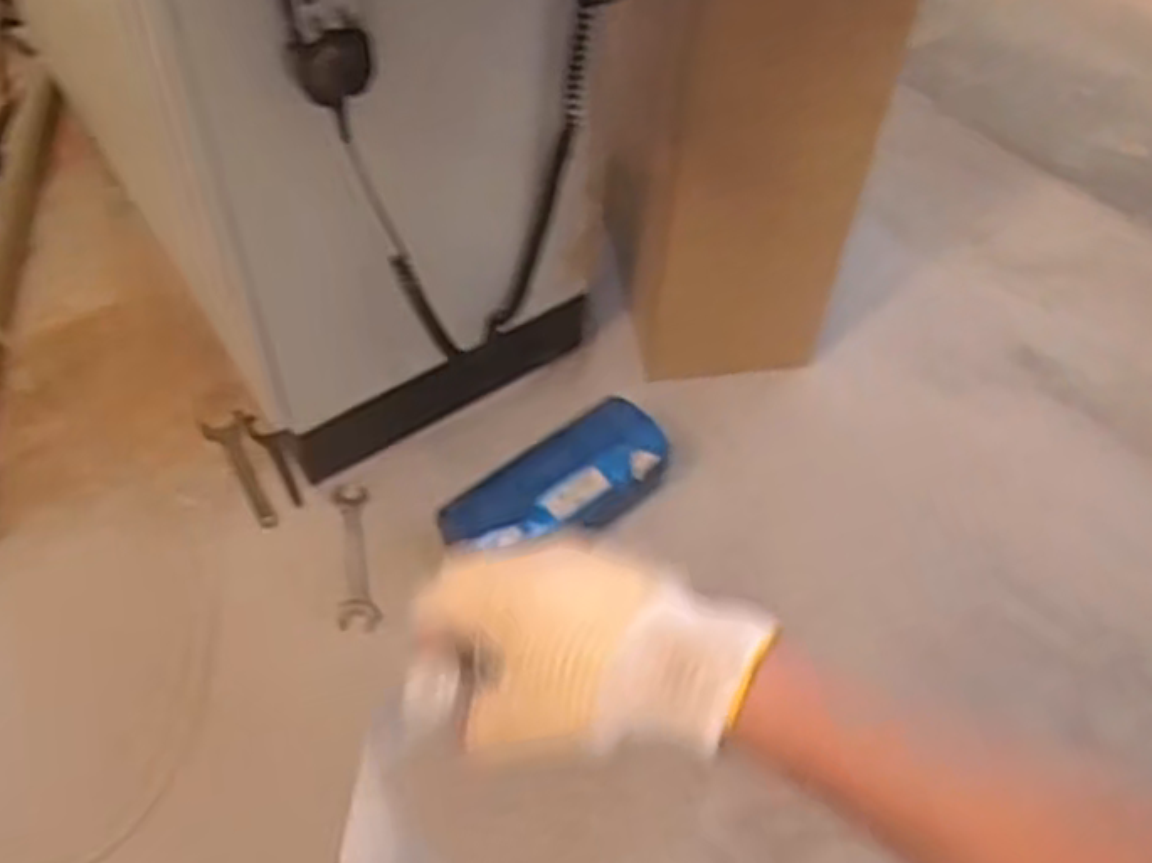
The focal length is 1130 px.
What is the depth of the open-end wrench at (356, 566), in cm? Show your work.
Opposite edges: (355, 484), (363, 631)
Physical span parallel to the image plane ≈ 23.1 cm
Span in the image = sqrt((363 - 355)^2 + (631 - 484)^2) = 147 px
Depth = focal length * physical span / span in the image = 1130 * 23.1 / 147 = 177.6 cm
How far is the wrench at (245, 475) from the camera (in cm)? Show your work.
Opposite edges: (209, 422), (274, 527)
Physical span parallel to the image plane ≈ 20.6 cm
Span in the image = sqrt((274 - 209)^2 + (527 - 422)^2) = 123 px
Depth = focal length * physical span / span in the image = 1130 * 20.6 / 123 = 189.3 cm
